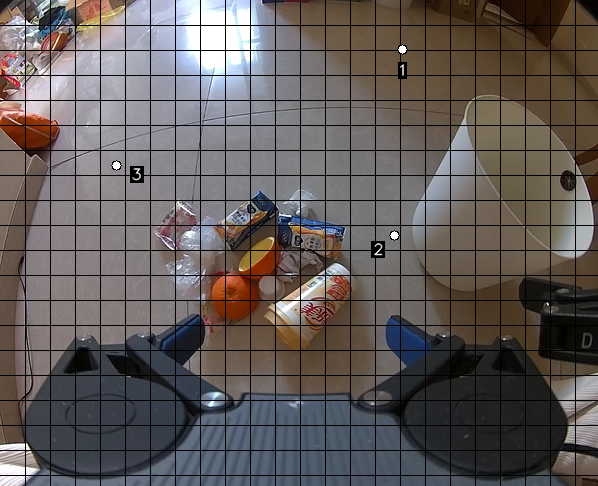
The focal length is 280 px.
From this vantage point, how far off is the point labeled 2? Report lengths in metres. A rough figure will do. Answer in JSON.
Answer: {"result_m": 0.50}
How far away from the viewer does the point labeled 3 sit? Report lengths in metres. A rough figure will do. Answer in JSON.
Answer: {"result_m": 0.56}
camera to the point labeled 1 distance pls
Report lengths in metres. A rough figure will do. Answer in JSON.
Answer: {"result_m": 0.71}
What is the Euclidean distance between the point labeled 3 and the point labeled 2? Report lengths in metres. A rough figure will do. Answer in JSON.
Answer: {"result_m": 0.66}
